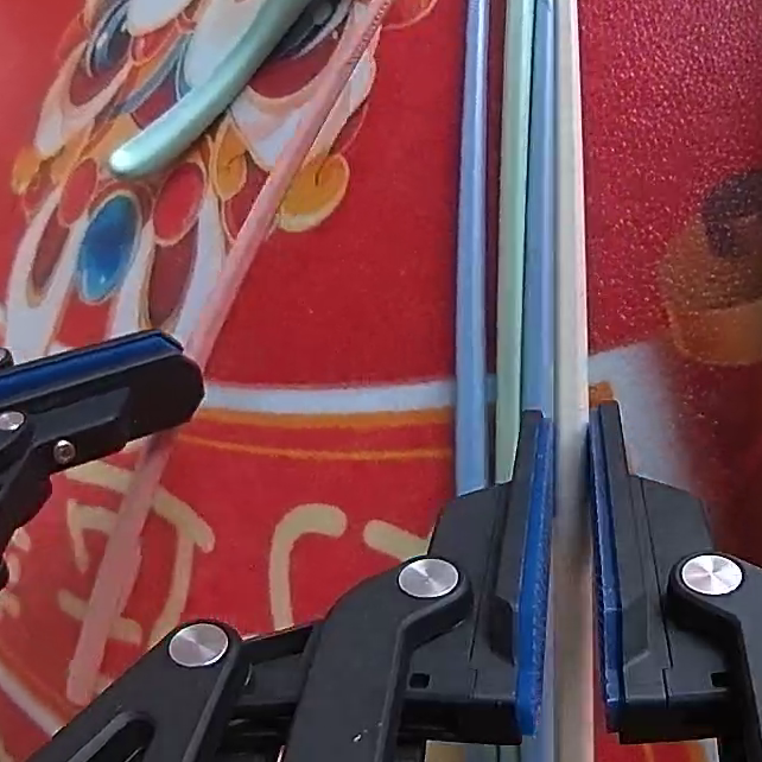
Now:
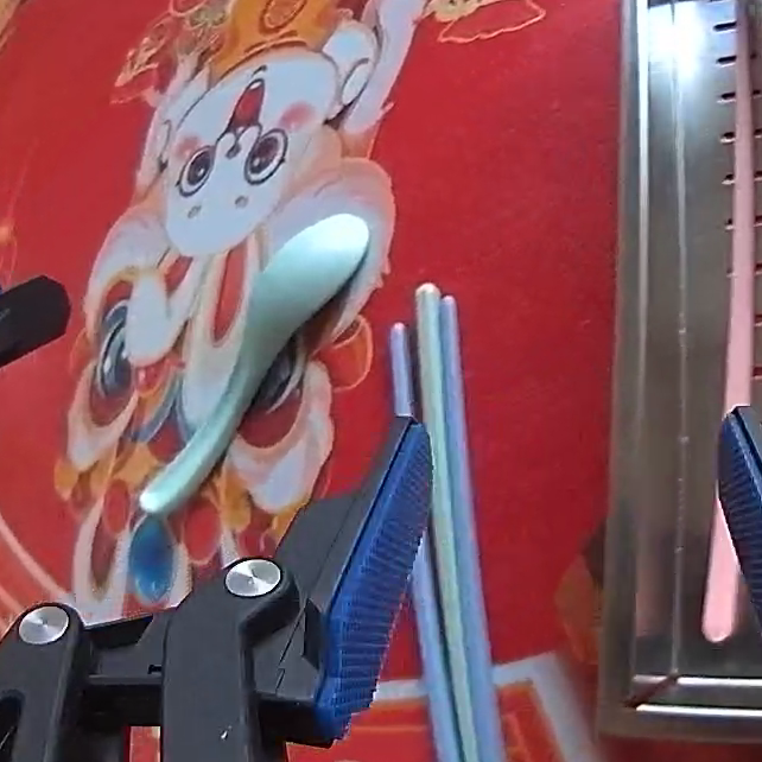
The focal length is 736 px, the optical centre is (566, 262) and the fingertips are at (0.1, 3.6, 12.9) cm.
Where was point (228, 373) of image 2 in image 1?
[249, 22]
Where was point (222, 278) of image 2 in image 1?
out of view
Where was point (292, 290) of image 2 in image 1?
out of view
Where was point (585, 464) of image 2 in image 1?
[710, 106]
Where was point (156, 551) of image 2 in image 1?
[116, 235]
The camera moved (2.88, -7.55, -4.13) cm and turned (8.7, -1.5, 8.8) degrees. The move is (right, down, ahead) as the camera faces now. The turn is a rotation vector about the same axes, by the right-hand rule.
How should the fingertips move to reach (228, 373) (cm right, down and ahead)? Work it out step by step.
Match in image 1: (249, 22)
Lens distortion: too large to triangulate
Depth by eye ≈ 28.0 cm
Right of the camera ≈ -14.1 cm
Down from the camera ≈ 4.6 cm
From the fingertips = (right, down, depth) − fingertips = (-14.1, 4.6, 28.0) − (0.1, 3.6, 12.9) = (-14.2, 1.0, 15.1) cm
Would the fingertips close on that exact spot? no
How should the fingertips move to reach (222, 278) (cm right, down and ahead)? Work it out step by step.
Match in image 1: out of view, so can't triangulate
Depth by eye ≈ 30.4 cm
Right of the camera ≈ -15.4 cm
Down from the camera ≈ 0.7 cm
From the fingertips = (right, down, depth) − fingertips = (-15.4, 0.7, 30.4) − (0.1, 3.6, 12.9) = (-15.5, -2.9, 17.5) cm
Would the fingertips close on that exact spot? no
